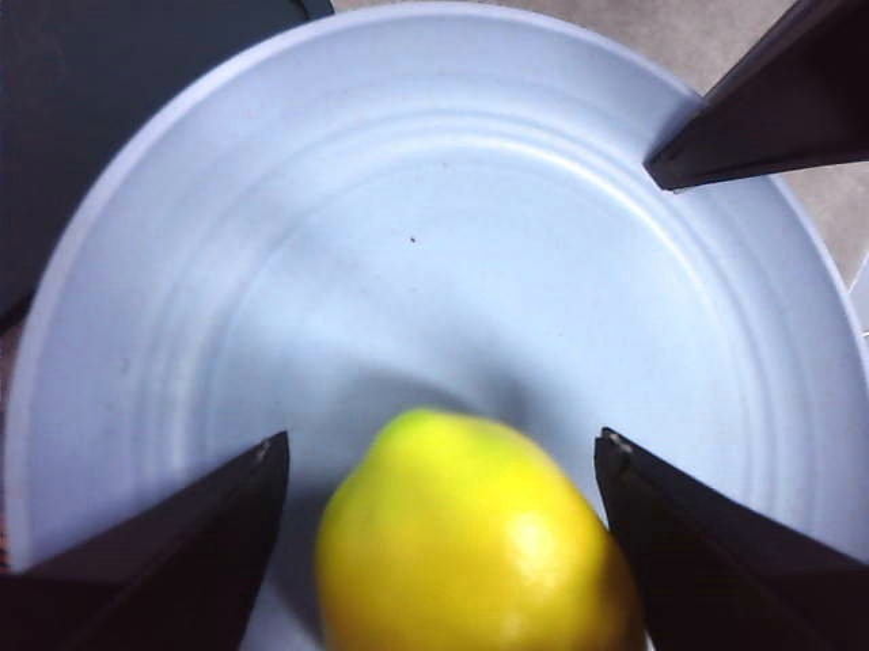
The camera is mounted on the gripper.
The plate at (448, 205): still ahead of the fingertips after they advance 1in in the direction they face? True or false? True.
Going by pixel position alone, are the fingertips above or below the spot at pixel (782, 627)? Above.
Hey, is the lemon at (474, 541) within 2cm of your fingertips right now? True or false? False.
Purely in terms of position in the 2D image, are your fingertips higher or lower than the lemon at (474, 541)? Higher.
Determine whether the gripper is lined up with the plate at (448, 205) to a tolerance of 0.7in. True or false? False.
